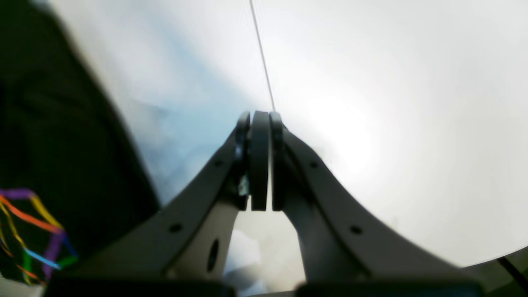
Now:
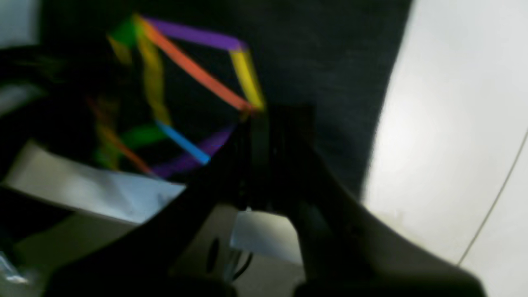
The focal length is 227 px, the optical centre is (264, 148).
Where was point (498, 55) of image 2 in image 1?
[232, 117]
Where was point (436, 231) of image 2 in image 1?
[274, 235]
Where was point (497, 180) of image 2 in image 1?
hidden
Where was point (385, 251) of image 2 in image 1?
on the gripper
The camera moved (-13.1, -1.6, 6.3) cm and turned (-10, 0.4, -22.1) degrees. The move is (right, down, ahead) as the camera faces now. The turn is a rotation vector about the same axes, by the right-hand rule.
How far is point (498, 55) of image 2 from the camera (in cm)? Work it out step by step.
Match in image 1: (232, 117)
Lens distortion: small
Corrected for the turn = (232, 117) rotated by (10, -0.4, 22.1) degrees = (251, 65)
Parallax in x = 251 - 498 = -247 px
Pixels from centre = 251 - 264 = -13 px
Depth = (focal length * move right - pixels from centre * move ahead) / parallax = (227 * (-13.1) - (-13) * 6.3) / (-247) = (-2973.7 - (-81.9)) / (-247) = -2891.8 / (-247) = 11.7 cm
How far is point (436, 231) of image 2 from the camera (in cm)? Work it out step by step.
Match in image 1: (274, 235)
Lens distortion: small
Corrected for the turn = (274, 235) rotated by (10, -0.4, 22.1) degrees = (247, 190)
Parallax in x = 247 - 436 = -189 px
Pixels from centre = 247 - 264 = -17 px
Depth = (focal length * move right - pixels from centre * move ahead) / parallax = (227 * (-13.1) - (-17) * 6.3) / (-189) = (-2973.7 - (-107.1)) / (-189) = -2866.6 / (-189) = 15.2 cm
